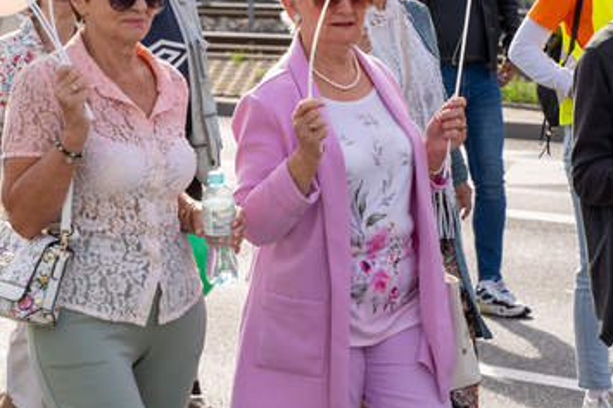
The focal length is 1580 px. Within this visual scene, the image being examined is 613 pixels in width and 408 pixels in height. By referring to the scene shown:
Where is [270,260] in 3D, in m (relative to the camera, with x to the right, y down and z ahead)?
(-0.09, 0.14, 3.99)

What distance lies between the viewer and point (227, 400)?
255 inches

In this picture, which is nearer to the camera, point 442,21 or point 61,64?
point 61,64

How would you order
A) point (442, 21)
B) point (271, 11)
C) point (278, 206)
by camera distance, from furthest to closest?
point (271, 11), point (442, 21), point (278, 206)

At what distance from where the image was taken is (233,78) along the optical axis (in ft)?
54.8

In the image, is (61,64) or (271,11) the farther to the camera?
(271,11)

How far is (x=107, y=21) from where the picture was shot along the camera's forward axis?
154 inches

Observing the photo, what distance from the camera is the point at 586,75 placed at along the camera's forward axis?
4118 millimetres

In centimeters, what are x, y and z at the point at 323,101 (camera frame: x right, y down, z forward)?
(4, -25, 385)

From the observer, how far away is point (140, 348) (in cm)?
393

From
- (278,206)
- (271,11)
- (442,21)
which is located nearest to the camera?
(278,206)

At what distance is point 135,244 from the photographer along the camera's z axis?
391 cm

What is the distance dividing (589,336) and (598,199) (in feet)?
6.62

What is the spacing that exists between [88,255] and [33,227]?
15cm

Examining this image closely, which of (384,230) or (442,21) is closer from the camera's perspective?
(384,230)

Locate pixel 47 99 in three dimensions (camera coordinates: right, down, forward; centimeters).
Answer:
(-63, -25, 384)

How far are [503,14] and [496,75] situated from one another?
30 cm

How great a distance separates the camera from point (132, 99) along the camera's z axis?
399 centimetres

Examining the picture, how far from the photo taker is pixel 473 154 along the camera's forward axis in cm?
750

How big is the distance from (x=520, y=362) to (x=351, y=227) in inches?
122

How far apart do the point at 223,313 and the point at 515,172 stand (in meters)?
4.23

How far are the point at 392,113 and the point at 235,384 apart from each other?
808 millimetres

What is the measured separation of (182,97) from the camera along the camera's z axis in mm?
4144
